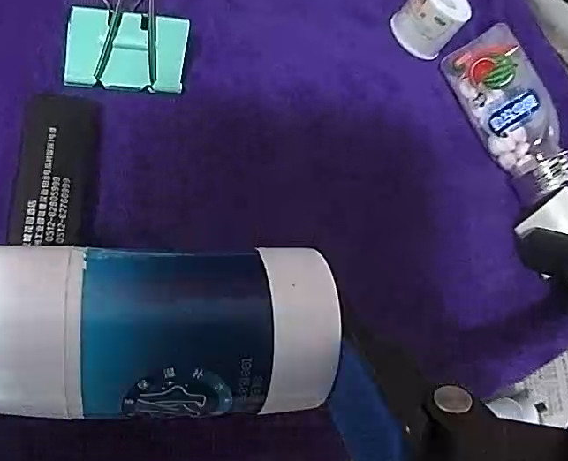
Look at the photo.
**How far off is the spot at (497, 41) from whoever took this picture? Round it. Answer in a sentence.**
I'd estimate 23 cm.

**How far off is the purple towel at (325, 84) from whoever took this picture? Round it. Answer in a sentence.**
I'd estimate 22 cm.

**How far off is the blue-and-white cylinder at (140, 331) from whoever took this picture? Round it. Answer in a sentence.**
I'd estimate 9 cm.

